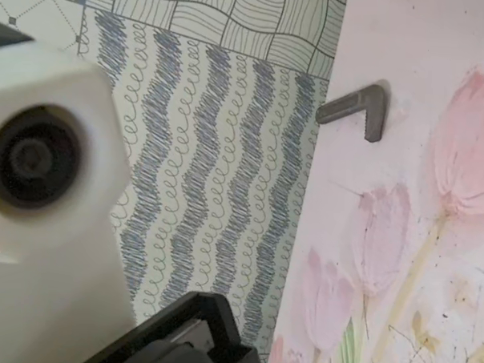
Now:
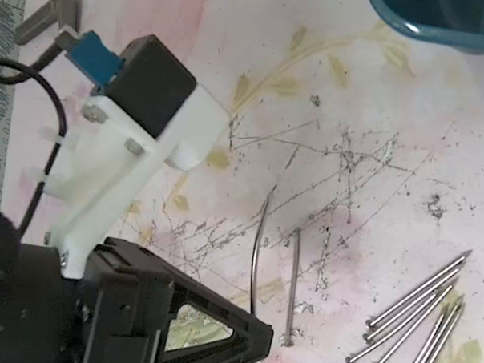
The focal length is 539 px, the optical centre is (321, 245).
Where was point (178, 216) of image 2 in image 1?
out of view
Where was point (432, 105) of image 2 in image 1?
out of view
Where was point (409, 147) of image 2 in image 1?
out of view
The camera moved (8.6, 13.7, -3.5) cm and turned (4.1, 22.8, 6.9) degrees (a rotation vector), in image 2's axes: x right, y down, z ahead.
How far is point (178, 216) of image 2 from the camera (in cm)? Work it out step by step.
In image 1: out of view, so can't triangulate
Estimated depth ≈ 43.8 cm
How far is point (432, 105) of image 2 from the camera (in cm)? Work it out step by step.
In image 1: out of view, so can't triangulate
Estimated depth ≈ 31.0 cm
